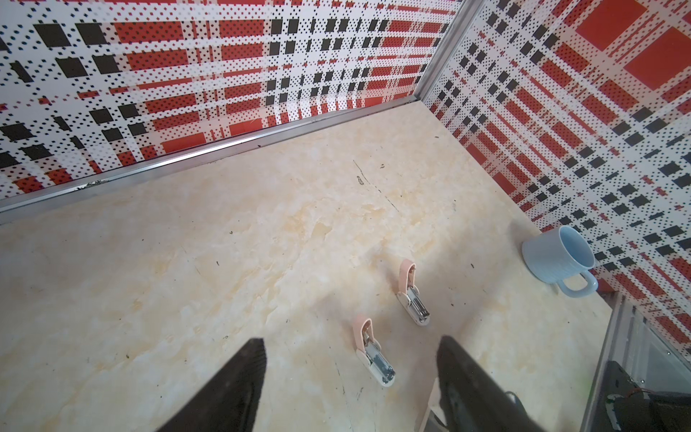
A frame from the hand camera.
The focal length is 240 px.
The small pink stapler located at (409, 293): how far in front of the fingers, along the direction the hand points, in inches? 9.7 in
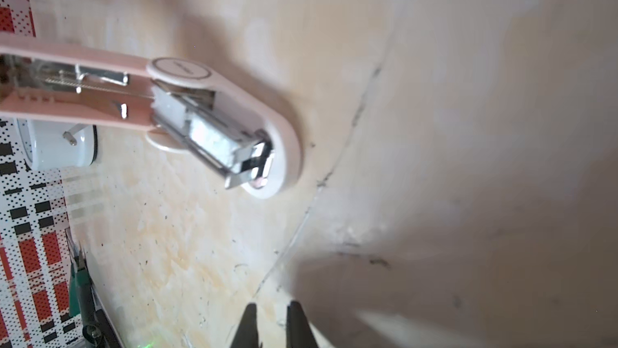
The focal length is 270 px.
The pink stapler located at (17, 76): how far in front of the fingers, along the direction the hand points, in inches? 1.2 in
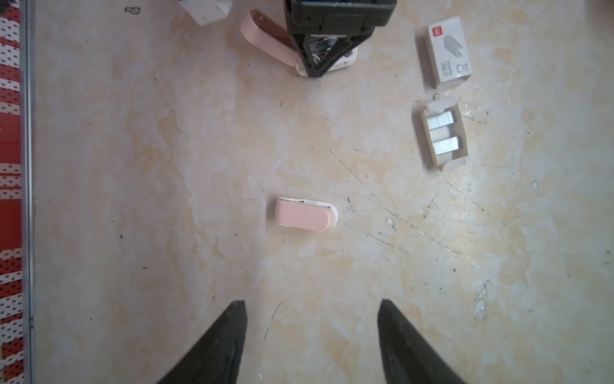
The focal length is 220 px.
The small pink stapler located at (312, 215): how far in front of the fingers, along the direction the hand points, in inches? 4.2 in
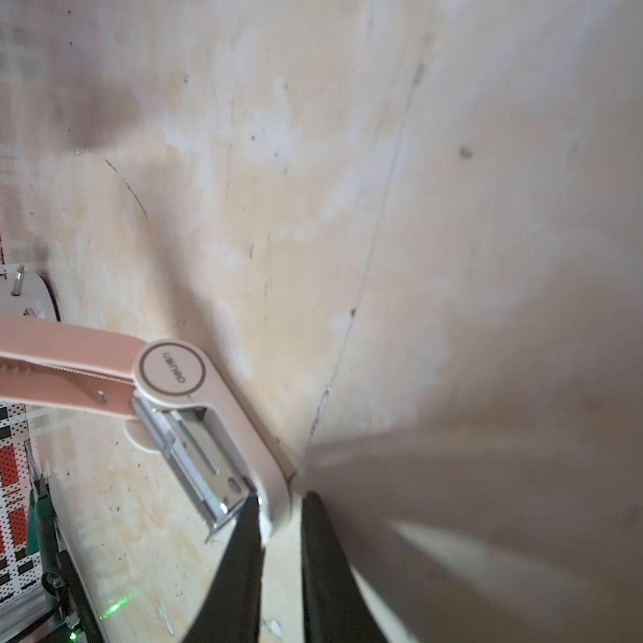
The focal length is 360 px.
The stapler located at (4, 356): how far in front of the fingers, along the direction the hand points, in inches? 1.0 in
